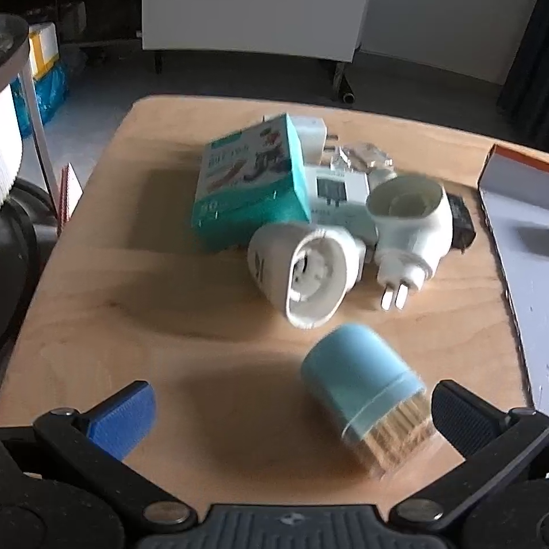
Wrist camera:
Query: Looking at this photo, what's the depth of the teal carton, in centimeters?
Result: 24.0 cm
Query: Looking at this photo, what's the depth of the wooden table, in centimeters?
Result: 22.6 cm
Query: Looking at this photo, what's the depth of the light blue brush, in centimeters?
Result: 17.0 cm
Query: What's the minimum gripper opening that fits around the light blue brush, in centimeters?
Result: 4.0 cm
Query: What is the true 3D distance from the teal carton @ (248, 181) to the light blue brush @ (362, 392), in centimeters?
Result: 13.6 cm
